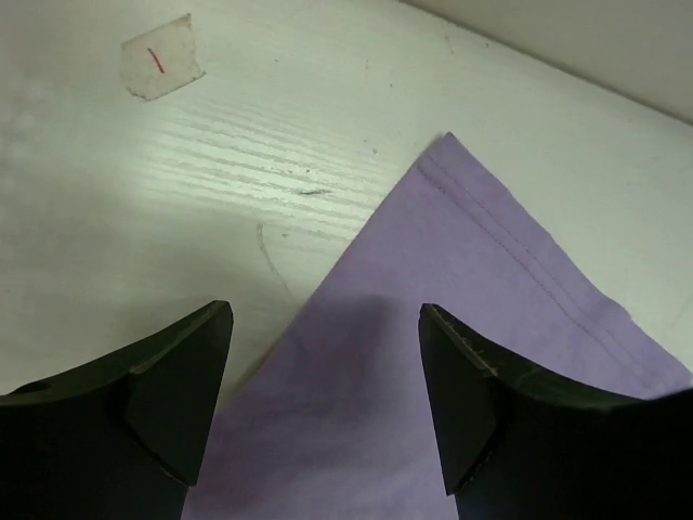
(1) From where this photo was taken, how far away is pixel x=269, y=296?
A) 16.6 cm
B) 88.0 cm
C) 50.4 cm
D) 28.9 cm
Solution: A
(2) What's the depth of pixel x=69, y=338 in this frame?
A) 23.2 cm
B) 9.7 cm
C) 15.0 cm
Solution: C
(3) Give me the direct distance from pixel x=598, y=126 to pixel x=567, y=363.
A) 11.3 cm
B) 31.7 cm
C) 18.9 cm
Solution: A
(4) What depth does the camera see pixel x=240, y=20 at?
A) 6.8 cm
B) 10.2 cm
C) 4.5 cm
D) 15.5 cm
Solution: D
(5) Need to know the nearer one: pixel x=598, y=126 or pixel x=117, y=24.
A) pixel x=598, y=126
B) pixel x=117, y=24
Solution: B
